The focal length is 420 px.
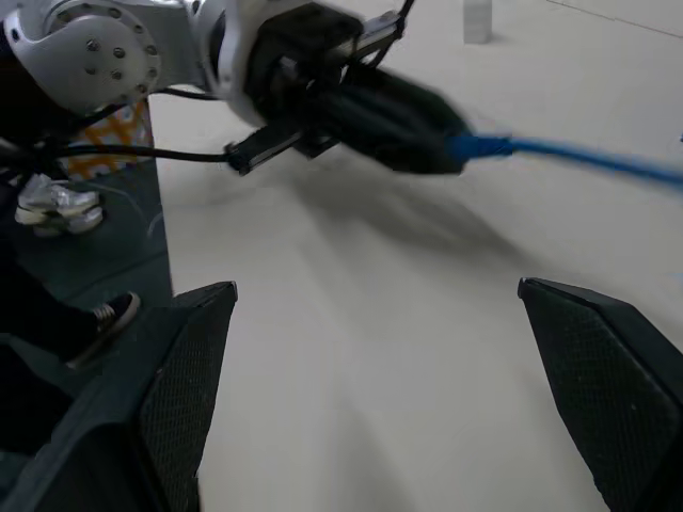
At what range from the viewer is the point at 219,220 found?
0.925 feet

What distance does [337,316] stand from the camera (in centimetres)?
20.8

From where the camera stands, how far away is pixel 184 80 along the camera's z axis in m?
0.240

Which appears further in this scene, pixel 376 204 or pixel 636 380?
pixel 376 204

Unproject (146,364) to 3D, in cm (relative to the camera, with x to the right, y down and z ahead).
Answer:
(-2.9, 1.6, 6.3)

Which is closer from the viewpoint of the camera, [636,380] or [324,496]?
[636,380]

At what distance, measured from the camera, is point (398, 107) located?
7.12 inches

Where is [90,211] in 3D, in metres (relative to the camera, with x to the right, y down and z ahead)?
(-0.742, -0.144, 1.254)

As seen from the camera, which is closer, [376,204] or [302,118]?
[302,118]

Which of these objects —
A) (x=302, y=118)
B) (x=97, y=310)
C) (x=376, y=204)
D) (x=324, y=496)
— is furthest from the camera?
(x=97, y=310)

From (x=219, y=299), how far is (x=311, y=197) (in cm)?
18.9

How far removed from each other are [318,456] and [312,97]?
0.154 meters

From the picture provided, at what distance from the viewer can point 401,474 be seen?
15.4 centimetres

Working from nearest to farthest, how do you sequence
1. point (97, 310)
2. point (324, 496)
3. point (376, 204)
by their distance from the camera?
point (324, 496)
point (376, 204)
point (97, 310)

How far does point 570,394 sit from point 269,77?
0.173 m

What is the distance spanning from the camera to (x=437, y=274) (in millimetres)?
211

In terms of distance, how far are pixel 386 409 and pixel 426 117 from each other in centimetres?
12.2

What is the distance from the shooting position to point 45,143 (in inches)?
9.22

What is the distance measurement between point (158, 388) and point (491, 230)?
0.195 metres

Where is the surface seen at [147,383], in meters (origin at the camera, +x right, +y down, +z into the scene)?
(-0.027, 0.018, 0.060)

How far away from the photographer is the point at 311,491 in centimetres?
15.8

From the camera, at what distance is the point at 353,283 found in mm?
220
